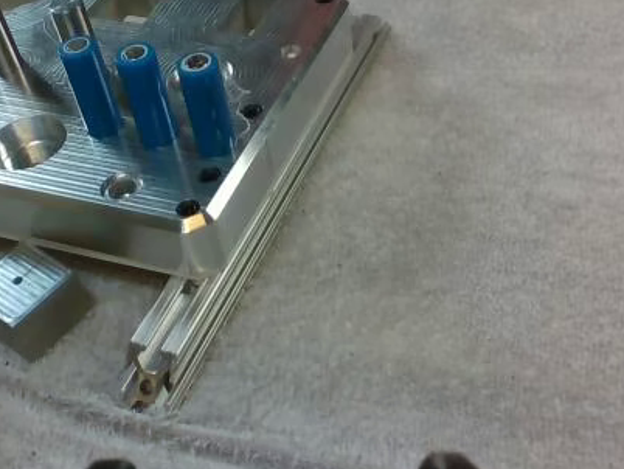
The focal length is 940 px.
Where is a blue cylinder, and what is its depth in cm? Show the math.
Position in the image: (140, 72)
Edges: (130, 43), (162, 144)
Apparent size = √((162 - 130)² + (144 - 43)²) = 106 px
True size ≈ 4.8 cm
Depth = focal length × true size / apparent size = 940 × 4.8 / 106 = 42.6 cm
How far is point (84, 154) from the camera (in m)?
0.447
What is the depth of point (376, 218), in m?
0.462
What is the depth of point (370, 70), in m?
0.544
